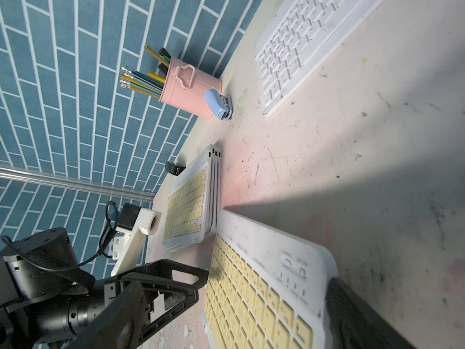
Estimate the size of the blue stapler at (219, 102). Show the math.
Physical span ≈ 6.0 cm
Edge pixels: (213, 89), (228, 119)
Span in the image = √((228 - 213)² + (119 - 89)²) = 34 px
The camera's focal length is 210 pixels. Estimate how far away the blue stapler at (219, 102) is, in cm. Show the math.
Distance = focal length · physical span / span in the image = 210 · 6.0 / 34 = 37.1 cm
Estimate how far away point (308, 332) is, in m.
0.103
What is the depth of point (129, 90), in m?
0.550
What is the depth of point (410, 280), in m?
0.119
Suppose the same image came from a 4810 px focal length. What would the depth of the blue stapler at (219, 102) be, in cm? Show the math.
Distance = focal length · physical span / span in the image = 4810 · 6.0 / 34 = 848.8 cm
